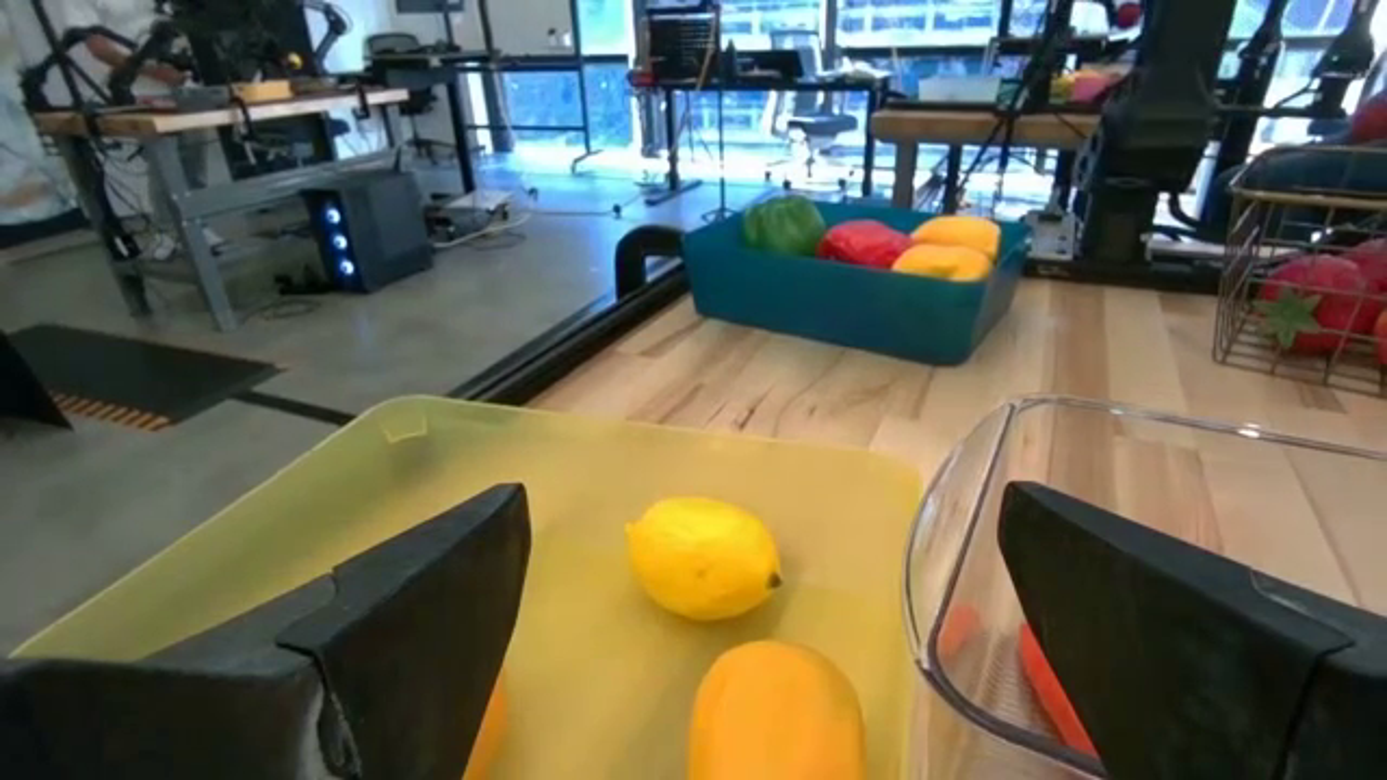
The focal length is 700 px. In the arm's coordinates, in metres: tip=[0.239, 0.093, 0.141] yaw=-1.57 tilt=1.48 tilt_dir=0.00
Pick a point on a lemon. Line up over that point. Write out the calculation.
Lemon: at (705, 562)
Going straight down, the gripper lands: below the image
Error right in the image ≈ -0.012 m
Error up in the image ≈ 0.128 m
Image right, in the arm's axes = (cos(yaw), sin(yaw)) = (cos(-1.57), sin(-1.57)) = (0.001, -1.000)
Image up, in the arm's axes = (-sin(yaw), cos(yaw)) = (1.000, 0.001)
Move = error right * image right + error up * image up = -0.012 * (0.001, -1.000) + 0.128 * (1.000, 0.001) = (0.128, 0.012) m
Target = tip + move = (0.239, 0.093) + (0.128, 0.012) = (0.367, 0.105) m
Length of the move = sqrt(0.128^2 + 0.012^2) = 0.129 m
Already lined up (within 0.02 m)? 0.129 >= 0.02, so no
